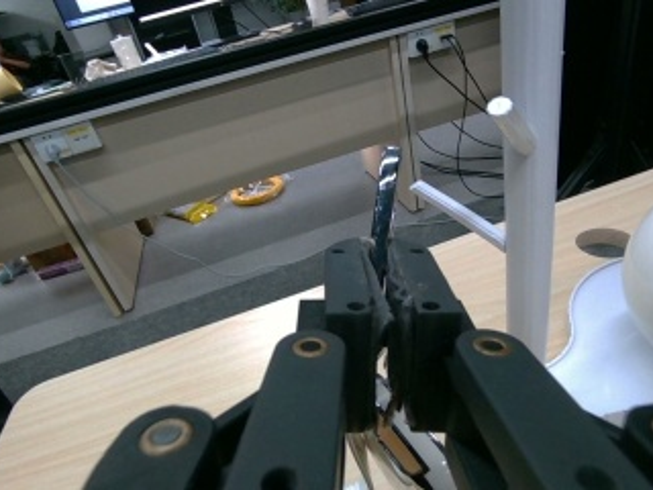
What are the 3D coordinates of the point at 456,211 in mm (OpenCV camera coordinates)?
(61, -16, 206)

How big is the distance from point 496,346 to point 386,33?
5.037ft

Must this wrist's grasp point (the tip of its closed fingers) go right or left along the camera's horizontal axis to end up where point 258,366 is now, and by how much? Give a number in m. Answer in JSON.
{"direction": "left", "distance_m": 0.069}

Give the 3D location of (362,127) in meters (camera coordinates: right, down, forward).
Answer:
(0.135, -0.440, 1.659)

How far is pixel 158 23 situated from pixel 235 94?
2.493 ft

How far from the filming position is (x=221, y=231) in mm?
2123

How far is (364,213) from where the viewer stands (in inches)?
78.60

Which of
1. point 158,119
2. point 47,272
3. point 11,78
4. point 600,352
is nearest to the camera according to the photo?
point 600,352

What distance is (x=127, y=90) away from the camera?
125.5cm

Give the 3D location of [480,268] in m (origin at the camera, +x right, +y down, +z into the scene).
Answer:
(0.146, 0.022, 0.416)

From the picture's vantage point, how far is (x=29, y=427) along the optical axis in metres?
0.362

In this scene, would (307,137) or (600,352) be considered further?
(307,137)

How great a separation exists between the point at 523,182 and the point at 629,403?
0.568 ft

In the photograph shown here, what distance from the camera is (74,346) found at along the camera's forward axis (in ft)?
5.253

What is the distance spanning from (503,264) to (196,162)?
1.309 metres

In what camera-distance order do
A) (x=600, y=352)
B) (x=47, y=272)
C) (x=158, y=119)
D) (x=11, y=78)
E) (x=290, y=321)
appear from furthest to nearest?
(x=47, y=272) > (x=11, y=78) > (x=158, y=119) > (x=290, y=321) > (x=600, y=352)

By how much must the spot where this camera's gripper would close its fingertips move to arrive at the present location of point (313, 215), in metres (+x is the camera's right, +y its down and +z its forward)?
(-0.073, -0.146, 1.973)

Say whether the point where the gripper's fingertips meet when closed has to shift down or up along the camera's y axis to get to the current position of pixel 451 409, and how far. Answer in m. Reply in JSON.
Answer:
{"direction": "down", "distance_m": 0.022}

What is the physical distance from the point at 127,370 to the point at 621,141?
1.419 m

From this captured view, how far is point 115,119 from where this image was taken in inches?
54.55

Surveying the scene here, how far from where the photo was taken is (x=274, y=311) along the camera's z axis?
42.5 centimetres

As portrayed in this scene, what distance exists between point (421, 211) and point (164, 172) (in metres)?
1.031

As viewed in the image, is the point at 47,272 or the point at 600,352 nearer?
the point at 600,352

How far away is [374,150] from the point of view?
2.156 meters

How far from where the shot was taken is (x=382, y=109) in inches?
64.80

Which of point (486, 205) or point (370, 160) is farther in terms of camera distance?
point (370, 160)

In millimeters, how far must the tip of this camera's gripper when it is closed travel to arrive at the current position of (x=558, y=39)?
111
